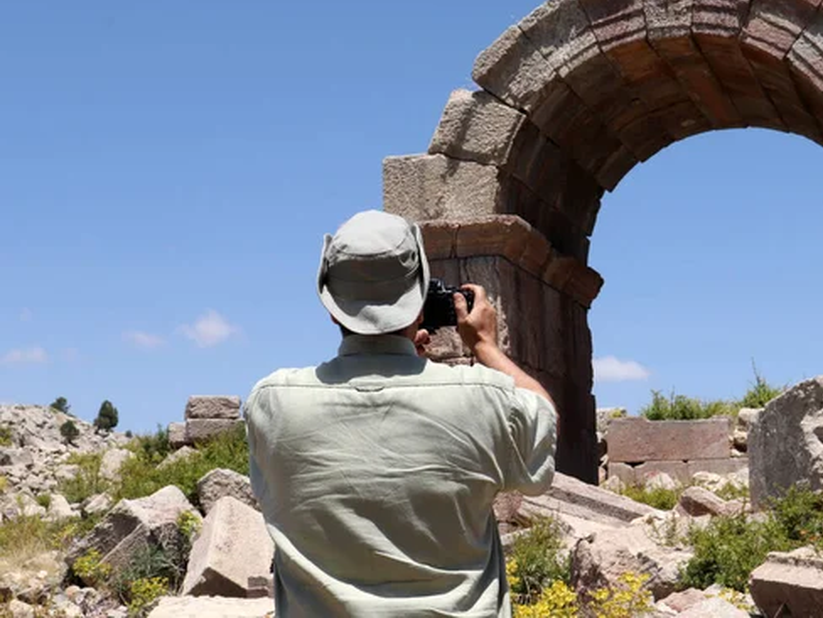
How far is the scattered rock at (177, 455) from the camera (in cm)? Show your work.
Edge pixels: (159, 467), (193, 446)
Physical size ≈ 39.8 cm
Apparent size = sqrt((193 - 159)^2 + (467 - 446)^2) = 40 px
Focal length ≈ 1500 px
Depth = focal length * physical size / apparent size = 1500 * 39.8 / 40 = 1492.5 cm
